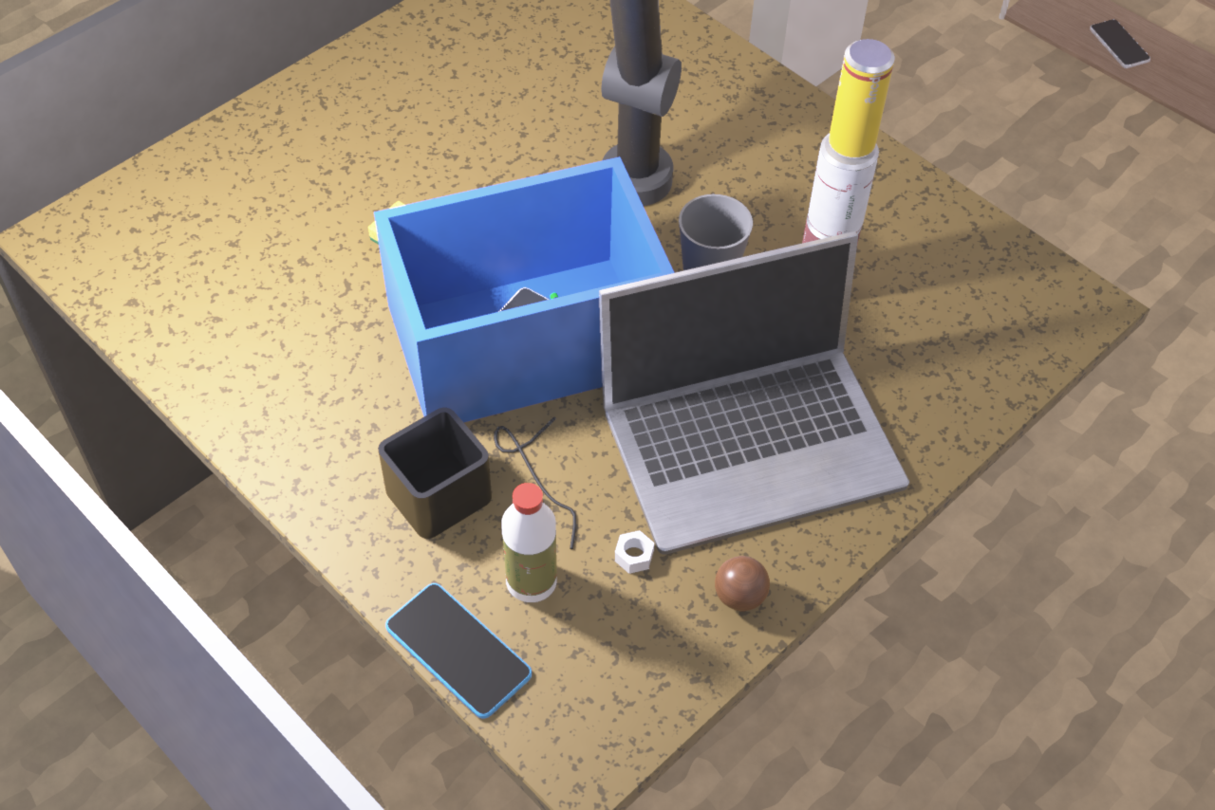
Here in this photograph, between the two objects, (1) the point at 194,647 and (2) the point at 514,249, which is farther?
(2) the point at 514,249

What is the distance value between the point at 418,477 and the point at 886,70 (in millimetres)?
687

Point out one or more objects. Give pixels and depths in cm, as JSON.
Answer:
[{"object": "laptop", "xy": [741, 395], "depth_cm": 180.0}, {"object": "nut", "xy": [633, 561], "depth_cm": 165.5}]

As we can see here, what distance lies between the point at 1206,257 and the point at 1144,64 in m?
0.540

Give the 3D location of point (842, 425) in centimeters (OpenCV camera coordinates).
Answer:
(27.6, 2.4, 177.7)

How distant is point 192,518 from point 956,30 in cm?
193.8

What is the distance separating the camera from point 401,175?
79.47 inches

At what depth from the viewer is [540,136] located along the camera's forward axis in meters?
2.067

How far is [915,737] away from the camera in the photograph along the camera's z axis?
2.346 metres

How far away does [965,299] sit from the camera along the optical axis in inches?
75.22

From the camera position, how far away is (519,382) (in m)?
1.759

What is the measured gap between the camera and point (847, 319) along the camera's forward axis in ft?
5.914

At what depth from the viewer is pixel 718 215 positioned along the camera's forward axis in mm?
1875

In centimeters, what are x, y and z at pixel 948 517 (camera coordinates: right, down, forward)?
(58.2, 19.2, 258.3)

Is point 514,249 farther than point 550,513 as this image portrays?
Yes

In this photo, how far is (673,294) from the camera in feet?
5.521

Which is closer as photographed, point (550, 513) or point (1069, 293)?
point (550, 513)

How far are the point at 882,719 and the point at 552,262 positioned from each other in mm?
954
